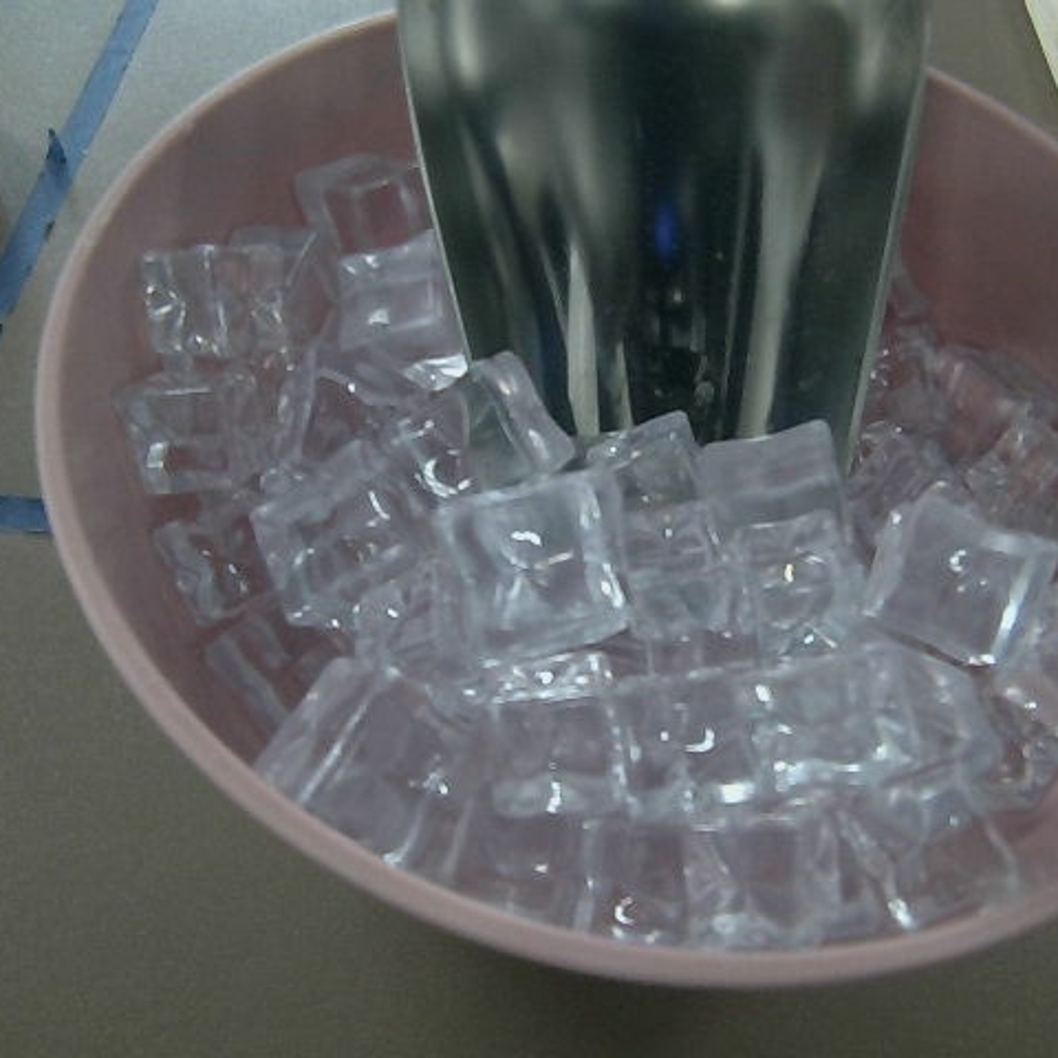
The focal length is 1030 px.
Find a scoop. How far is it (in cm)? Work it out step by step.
Location: (668, 258)
Edges: (437, 223), (895, 223)
Size in pixels = 895 - 437 = 458 px
Physical size ≈ 8.7 cm
Depth = focal length · physical size / size in pixels = 1030 · 8.7 / 458 = 19.6 cm
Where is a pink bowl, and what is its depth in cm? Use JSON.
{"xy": [1037, 263], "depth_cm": 21.9}
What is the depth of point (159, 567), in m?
0.163
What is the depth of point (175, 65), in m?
0.345
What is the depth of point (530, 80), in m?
0.182
